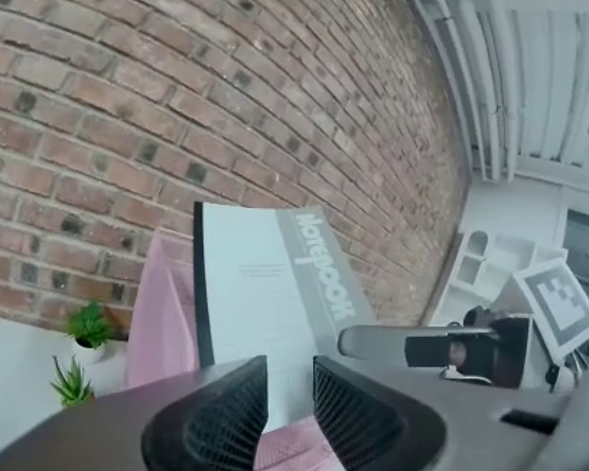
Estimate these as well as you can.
Q: How far back from the lens is the surface at (152, 123) (cm)?
A: Approx. 33.7 cm
Q: Depth estimate for the surface at (407, 244), please. Answer in cm.
A: Approx. 119.2 cm
Q: Tell which is farther away: the surface at (400, 252) or the surface at (250, 78).
A: The surface at (400, 252)
Q: Where along the depth axis is the surface at (380, 294), counting from the camera (cm)?
A: Approx. 111.9 cm
Q: How far from the camera would you say the surface at (334, 64) is (cm)?
A: Approx. 55.8 cm
